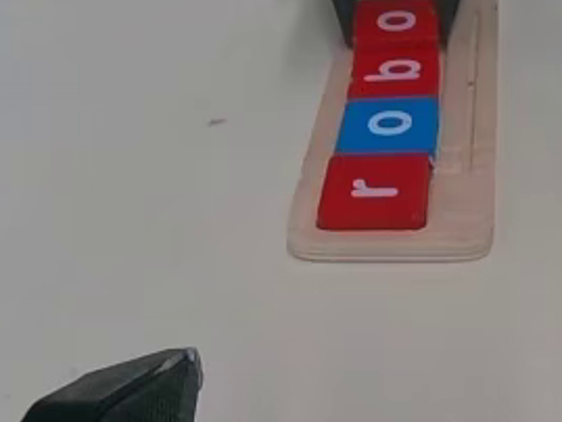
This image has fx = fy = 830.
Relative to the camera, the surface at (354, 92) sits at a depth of 10.8 inches.
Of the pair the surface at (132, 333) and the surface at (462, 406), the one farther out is the surface at (132, 333).
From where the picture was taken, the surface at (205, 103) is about 11.4 inches away.
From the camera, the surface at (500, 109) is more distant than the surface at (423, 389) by 2.9 inches.
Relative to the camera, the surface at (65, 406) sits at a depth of 3.1 inches.
